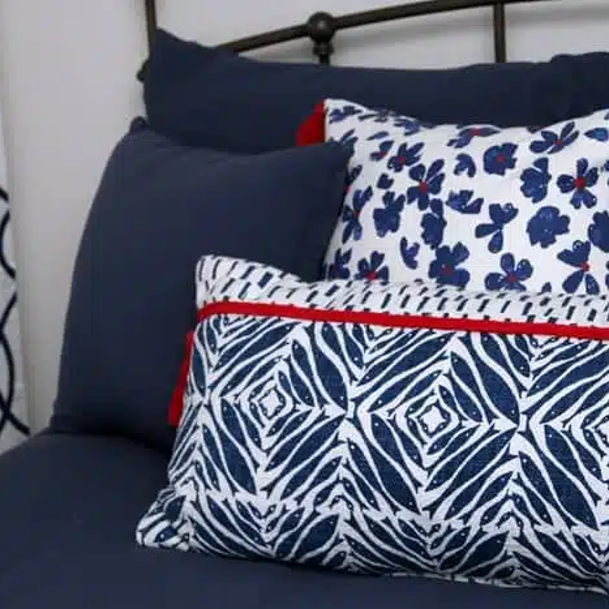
> Give the depth of the quilted pillow seen at x=496, y=197 relative to the camera. Reply in plain English.
Its depth is about 2.21 m.
> Find the distance between the navy blue pillow seen at x=425, y=94 and the camera. Reply in plain English.
About 2.46 m.
> Quick question, how long is the red tassel seen at x=180, y=385? Reply in plain English.
Estimated 0.11 m.
> Please tell me the depth of the red tassel seen at x=180, y=385 as seen from the camera. Reply in plain English.
Depth: 2.22 m.
